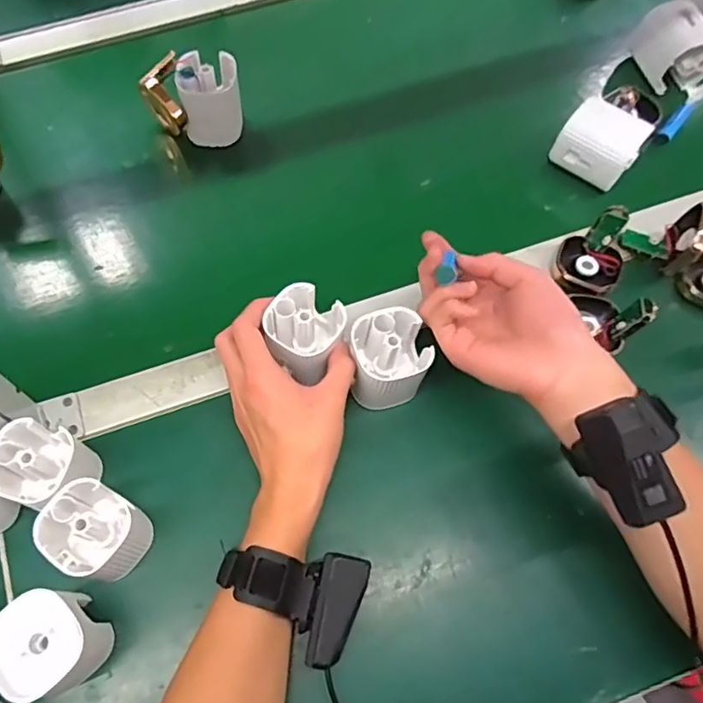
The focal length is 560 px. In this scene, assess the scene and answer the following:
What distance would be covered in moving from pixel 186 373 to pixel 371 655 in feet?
0.824

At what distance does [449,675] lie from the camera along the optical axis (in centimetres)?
37.0

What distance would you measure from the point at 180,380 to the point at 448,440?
21.9 cm

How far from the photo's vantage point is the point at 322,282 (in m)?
0.693

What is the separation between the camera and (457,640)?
0.381 m

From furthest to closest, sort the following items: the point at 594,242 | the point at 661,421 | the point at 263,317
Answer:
the point at 594,242
the point at 263,317
the point at 661,421

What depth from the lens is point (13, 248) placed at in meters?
0.539

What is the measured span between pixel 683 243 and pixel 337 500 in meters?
0.364

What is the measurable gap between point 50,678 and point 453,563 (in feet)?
0.897

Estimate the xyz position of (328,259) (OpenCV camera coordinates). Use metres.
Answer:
(-0.031, -0.110, 0.688)

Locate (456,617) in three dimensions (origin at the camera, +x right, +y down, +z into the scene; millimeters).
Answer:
(72, 186, 388)

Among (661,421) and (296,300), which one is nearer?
(661,421)

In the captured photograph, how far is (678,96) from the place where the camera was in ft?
2.108

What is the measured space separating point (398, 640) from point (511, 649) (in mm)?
78

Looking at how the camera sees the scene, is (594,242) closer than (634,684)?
No

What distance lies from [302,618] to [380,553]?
0.080m

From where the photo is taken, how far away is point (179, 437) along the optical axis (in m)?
0.412

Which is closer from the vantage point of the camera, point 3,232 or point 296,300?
point 296,300

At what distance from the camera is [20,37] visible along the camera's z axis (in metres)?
0.605

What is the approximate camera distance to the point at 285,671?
33.7cm

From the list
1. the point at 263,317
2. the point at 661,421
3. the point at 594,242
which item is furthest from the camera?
the point at 594,242

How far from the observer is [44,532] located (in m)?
0.329

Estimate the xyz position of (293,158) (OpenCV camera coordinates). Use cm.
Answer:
(-6.9, -21.6, 64.6)
